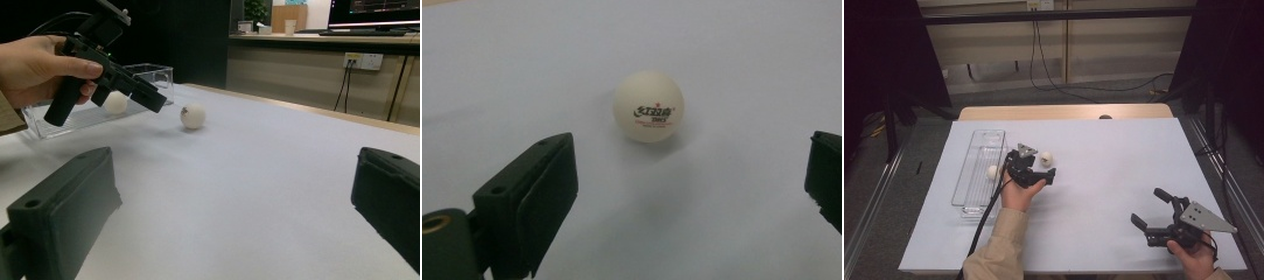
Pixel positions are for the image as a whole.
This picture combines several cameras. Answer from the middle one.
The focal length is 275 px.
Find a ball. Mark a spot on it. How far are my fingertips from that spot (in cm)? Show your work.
Where the fingertips would meet: at (687, 147), depth ≈ 11.4 cm
Ball: at (649, 106), depth ≈ 13.6 cm
Forward = object depth − fingertip depth = 13.6 − 11.4 = 2.2 cm
Right of the fingertips ≈ -1.7 cm
Down from the fingertips ≈ -1.8 cm
Total distance = √(forward² + right² + down²) = √(2.2² + (-1.7)² + (-1.8)²) = 3.3 cm
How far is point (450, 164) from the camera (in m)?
0.148
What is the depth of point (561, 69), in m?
0.193
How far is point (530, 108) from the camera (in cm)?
17.2
